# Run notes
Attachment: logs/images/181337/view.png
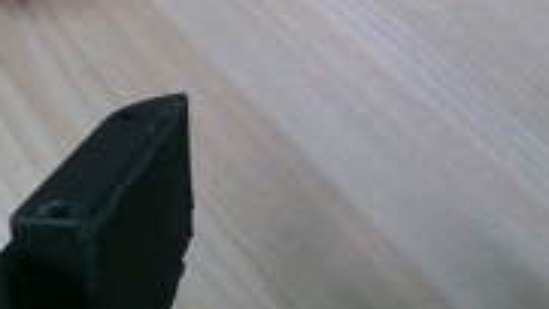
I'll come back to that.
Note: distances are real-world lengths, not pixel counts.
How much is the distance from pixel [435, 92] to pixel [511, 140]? 2.0 centimeters
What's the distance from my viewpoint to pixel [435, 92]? 14.7 centimeters
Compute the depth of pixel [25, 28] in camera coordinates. 17.8 centimeters
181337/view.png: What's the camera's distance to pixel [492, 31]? 15.1 centimeters
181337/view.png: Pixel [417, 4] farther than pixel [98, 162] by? 8.1 centimeters
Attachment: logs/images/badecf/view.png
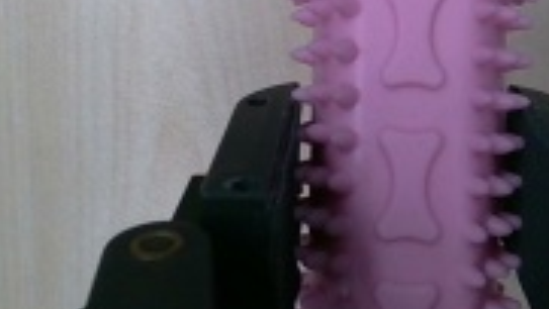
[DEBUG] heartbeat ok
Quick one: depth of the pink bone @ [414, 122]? 7.3 centimeters
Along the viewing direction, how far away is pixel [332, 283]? 7.9 centimeters
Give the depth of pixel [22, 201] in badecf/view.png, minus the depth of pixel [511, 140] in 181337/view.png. 2.7 centimeters
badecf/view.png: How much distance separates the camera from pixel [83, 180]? 16.3 centimeters
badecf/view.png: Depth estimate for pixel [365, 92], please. 7.4 centimeters
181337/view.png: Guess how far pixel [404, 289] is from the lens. 13.1 centimeters
